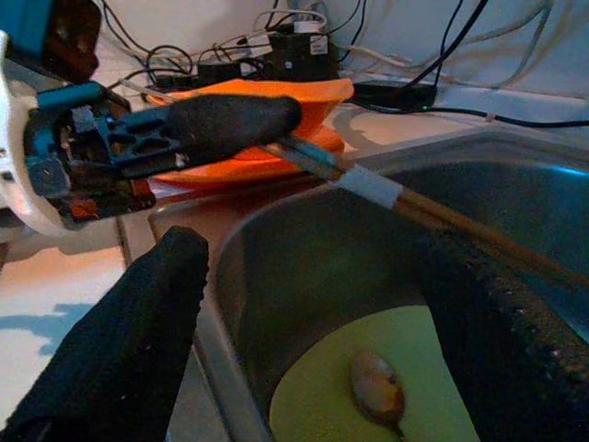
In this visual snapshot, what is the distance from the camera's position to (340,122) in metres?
0.499

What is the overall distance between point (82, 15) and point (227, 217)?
5.78 inches

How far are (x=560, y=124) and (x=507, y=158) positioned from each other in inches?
4.24

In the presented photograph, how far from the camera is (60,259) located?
23.5 cm

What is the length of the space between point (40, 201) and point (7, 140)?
2.6cm

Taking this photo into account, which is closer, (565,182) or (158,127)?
(158,127)

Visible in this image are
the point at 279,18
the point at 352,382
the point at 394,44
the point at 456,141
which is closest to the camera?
the point at 352,382

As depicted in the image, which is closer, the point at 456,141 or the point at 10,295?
the point at 10,295

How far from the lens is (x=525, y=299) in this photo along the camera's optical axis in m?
0.066

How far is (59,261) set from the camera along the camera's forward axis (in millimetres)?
233

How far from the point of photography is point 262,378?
0.311 meters

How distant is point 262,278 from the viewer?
296 mm

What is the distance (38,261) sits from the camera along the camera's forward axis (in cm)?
23.5

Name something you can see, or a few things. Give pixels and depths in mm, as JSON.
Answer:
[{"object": "spoon", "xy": [376, 386], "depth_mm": 306}]

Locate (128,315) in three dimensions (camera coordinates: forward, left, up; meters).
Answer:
(0.066, 0.030, -0.018)

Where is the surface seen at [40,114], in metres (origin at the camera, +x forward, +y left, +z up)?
(0.155, 0.108, 0.043)

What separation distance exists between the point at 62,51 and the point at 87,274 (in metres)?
0.122

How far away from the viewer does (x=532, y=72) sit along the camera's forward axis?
1.388 feet
